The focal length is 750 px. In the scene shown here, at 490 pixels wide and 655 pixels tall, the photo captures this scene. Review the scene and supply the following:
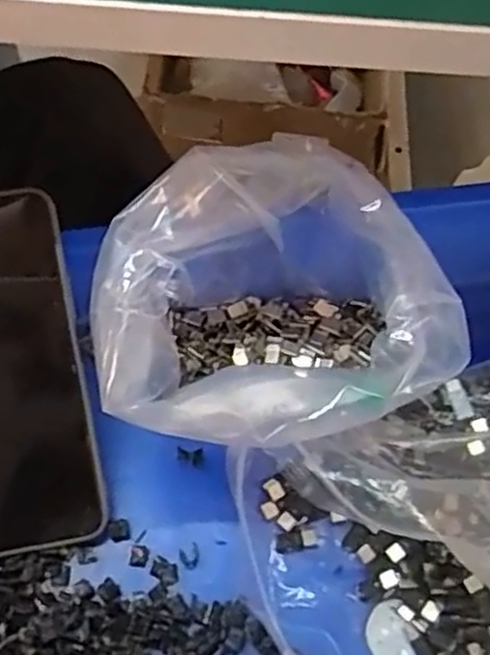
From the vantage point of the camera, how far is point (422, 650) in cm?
34.2

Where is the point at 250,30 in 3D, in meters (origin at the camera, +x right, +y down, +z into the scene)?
(0.002, -0.101, 0.251)

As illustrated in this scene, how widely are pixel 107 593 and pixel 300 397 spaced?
12.7 cm

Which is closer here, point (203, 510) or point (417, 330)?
point (417, 330)

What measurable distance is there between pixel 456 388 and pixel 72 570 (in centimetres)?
20.8

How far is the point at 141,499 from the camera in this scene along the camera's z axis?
1.217ft

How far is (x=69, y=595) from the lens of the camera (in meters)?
0.349

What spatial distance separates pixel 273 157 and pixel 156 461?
163 mm

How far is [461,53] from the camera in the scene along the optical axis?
0.253 meters

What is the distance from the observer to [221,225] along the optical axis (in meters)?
0.332

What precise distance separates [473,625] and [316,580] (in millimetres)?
73

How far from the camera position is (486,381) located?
15.03 inches

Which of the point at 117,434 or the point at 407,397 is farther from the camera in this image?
the point at 117,434

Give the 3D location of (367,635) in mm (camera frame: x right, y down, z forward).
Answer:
(57, 142, 348)

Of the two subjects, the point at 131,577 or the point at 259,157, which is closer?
the point at 259,157

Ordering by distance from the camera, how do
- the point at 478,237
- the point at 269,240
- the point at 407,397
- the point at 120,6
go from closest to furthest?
the point at 120,6 → the point at 407,397 → the point at 269,240 → the point at 478,237

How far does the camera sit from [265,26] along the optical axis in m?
0.249

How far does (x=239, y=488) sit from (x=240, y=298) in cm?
10.5

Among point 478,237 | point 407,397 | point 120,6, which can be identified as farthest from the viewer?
point 478,237

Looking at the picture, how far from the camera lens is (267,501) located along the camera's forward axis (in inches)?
14.61

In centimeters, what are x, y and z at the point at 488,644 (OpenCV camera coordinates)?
(10.9, 14.2, 33.5)

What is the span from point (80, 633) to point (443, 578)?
0.165m

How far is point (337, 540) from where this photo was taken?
367mm
